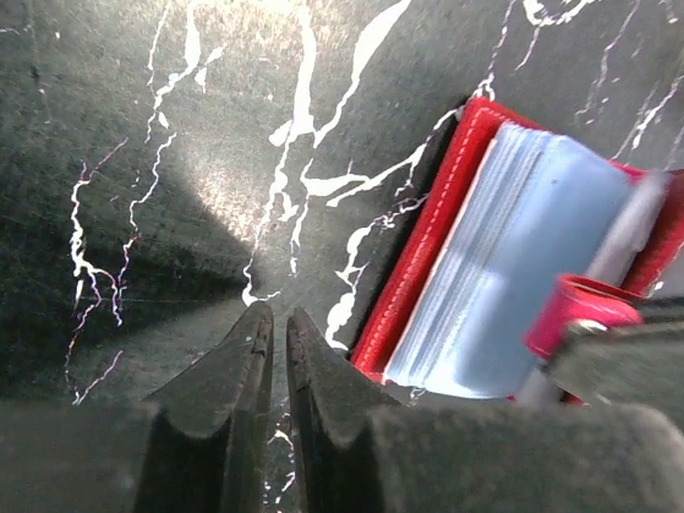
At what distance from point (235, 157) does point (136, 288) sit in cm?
4.4

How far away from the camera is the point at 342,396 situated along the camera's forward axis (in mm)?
83

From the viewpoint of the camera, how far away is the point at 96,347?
0.456 feet

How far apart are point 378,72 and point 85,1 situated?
0.078 metres

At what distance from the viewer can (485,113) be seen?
169 mm

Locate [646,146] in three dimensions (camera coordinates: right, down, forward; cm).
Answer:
(12.3, -4.5, 22.8)

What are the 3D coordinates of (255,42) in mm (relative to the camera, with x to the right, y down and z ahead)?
(-21, -53, 128)

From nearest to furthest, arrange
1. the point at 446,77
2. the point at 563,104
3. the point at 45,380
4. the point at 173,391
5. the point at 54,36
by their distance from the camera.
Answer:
1. the point at 173,391
2. the point at 54,36
3. the point at 45,380
4. the point at 446,77
5. the point at 563,104

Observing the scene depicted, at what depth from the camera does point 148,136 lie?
124mm

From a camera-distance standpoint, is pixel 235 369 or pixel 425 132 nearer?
pixel 235 369

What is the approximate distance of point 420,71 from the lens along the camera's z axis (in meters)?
0.157

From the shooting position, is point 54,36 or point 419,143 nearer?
point 54,36

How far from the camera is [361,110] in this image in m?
0.152

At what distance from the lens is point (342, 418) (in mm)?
73

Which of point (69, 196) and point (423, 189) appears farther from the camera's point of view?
point (423, 189)

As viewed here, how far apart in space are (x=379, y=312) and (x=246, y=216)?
0.204 ft

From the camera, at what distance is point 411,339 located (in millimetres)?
186

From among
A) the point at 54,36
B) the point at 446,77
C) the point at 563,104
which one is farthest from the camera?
the point at 563,104

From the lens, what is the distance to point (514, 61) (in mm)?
173

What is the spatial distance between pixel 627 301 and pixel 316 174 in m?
0.085

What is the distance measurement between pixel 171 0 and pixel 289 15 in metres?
0.029

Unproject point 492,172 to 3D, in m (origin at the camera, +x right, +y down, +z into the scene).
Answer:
(0.047, -0.027, 0.172)

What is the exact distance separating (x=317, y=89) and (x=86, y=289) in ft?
0.264
